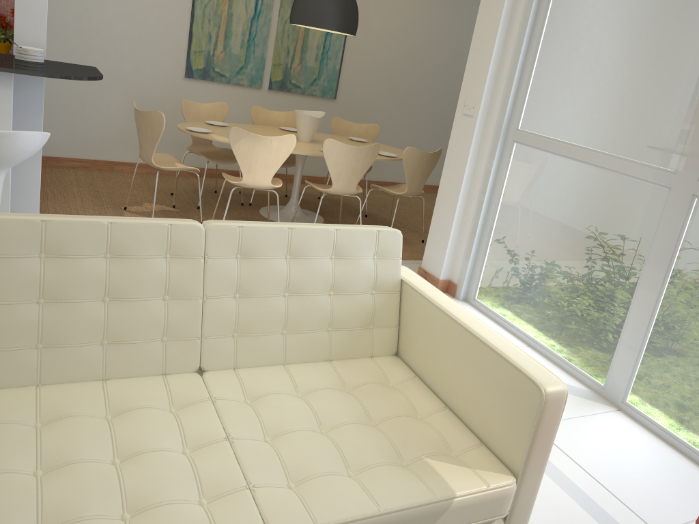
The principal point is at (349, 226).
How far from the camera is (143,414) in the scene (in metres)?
1.76

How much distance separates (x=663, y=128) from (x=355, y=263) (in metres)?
1.87

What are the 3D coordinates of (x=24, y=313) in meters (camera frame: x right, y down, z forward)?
(-0.95, 0.25, 1.76)

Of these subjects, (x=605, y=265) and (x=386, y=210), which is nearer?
(x=605, y=265)

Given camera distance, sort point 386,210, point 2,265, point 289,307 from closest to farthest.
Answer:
point 2,265, point 289,307, point 386,210

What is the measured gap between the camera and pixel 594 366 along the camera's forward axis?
134 inches

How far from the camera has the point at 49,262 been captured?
5.89 ft

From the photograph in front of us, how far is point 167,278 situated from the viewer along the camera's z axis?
195 cm

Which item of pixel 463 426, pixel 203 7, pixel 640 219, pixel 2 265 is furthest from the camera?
pixel 203 7

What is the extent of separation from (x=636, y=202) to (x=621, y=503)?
4.94 feet

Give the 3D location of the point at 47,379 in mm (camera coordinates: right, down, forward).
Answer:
(-899, 455, 1799)

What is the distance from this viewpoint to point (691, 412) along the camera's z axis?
2.89m

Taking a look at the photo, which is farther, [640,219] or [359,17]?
[359,17]

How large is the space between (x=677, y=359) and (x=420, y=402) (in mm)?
1617

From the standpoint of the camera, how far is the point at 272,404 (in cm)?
192

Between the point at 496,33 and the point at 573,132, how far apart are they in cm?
88

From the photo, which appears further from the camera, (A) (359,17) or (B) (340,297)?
(A) (359,17)

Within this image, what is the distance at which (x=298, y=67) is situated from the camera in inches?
262

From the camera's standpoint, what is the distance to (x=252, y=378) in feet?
6.69

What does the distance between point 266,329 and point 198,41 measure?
15.5 ft

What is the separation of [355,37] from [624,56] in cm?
405

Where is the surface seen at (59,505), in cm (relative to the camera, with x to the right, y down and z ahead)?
(-67, 64, 140)

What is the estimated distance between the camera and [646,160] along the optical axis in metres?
3.14
